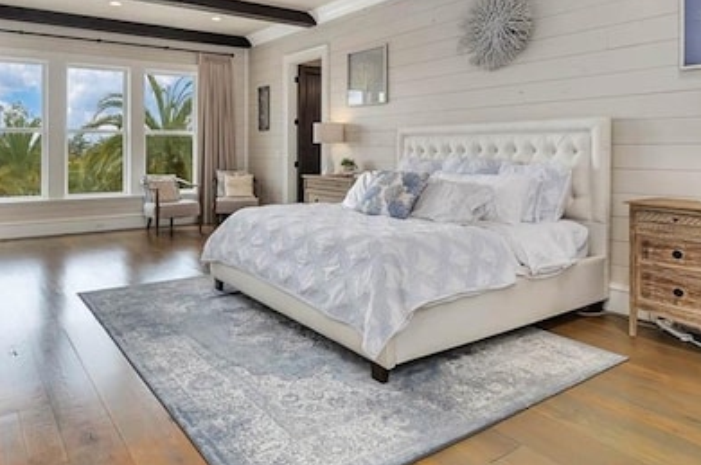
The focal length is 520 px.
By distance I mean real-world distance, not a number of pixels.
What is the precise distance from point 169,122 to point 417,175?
4963mm

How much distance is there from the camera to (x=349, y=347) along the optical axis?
9.17 feet

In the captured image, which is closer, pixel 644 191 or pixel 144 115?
pixel 644 191

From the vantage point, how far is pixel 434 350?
286 cm

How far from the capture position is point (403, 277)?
8.81 feet

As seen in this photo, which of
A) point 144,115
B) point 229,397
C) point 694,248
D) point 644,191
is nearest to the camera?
point 229,397

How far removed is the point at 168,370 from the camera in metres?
2.66

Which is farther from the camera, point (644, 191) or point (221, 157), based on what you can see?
point (221, 157)

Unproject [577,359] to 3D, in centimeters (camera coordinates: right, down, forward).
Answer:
(120, 68, 309)

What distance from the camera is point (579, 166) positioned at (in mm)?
3927

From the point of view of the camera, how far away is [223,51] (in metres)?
7.54

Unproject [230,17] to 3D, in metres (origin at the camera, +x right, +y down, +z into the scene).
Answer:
(-1.45, -2.60, 5.99)

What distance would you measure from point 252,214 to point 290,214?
0.32 m

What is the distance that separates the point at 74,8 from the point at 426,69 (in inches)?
169

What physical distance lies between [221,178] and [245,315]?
4.16 meters

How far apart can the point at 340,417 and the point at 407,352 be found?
558 mm

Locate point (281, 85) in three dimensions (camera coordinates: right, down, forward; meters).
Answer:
(-0.99, -2.08, 7.16)

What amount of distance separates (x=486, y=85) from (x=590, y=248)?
5.15 feet

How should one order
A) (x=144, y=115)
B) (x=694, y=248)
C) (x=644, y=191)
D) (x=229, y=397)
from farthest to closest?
1. (x=144, y=115)
2. (x=644, y=191)
3. (x=694, y=248)
4. (x=229, y=397)

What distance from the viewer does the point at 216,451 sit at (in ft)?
6.56

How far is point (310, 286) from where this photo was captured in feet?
9.79

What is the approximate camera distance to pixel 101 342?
9.89ft

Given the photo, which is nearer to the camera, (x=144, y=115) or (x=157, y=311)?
(x=157, y=311)
